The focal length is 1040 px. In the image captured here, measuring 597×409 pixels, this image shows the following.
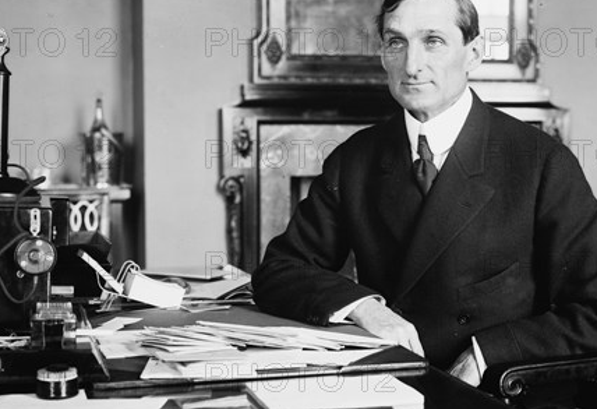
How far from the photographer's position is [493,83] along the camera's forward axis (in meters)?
5.47

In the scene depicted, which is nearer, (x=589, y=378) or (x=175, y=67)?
(x=589, y=378)

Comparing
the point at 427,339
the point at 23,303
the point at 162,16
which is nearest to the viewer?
the point at 23,303

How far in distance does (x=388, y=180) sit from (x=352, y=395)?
952 mm

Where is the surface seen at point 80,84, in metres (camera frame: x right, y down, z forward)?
(-1.13, -0.62, 5.41)

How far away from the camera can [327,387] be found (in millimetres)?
1451

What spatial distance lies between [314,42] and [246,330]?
370 centimetres

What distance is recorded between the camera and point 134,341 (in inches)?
68.9

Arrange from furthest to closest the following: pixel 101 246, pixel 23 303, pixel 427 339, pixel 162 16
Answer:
pixel 162 16, pixel 101 246, pixel 427 339, pixel 23 303

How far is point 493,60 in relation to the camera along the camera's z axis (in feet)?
18.0

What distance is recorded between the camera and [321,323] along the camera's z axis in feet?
6.37

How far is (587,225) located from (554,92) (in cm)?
375

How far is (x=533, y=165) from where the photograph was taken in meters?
2.14

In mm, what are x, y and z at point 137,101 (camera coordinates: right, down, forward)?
(-811, -520, 5270)

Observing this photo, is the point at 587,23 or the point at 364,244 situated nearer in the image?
the point at 364,244

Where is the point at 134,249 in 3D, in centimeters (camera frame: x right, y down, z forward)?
(-84, 23, 538)

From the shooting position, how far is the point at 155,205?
5.12 metres

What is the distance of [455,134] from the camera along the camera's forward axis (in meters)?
2.25

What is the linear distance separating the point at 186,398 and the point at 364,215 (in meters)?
0.98

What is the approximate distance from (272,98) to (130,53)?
2.64 feet

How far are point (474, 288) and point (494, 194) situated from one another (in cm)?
20

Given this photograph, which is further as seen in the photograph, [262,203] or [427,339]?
[262,203]

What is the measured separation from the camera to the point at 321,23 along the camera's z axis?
17.3ft
